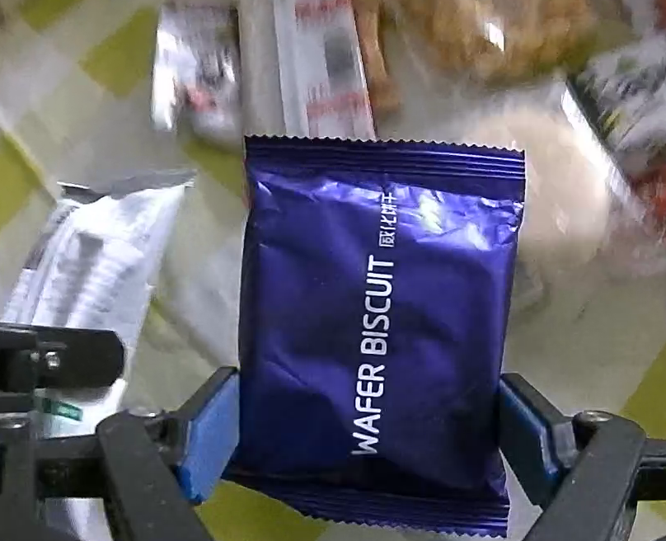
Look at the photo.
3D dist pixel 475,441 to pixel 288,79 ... 19.2 centimeters
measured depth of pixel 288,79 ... 26.4 centimeters
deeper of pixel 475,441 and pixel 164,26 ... pixel 164,26
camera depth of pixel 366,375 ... 12.8 centimeters
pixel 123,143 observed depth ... 29.4 centimeters
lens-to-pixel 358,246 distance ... 13.2 centimeters
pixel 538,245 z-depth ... 18.9 centimeters
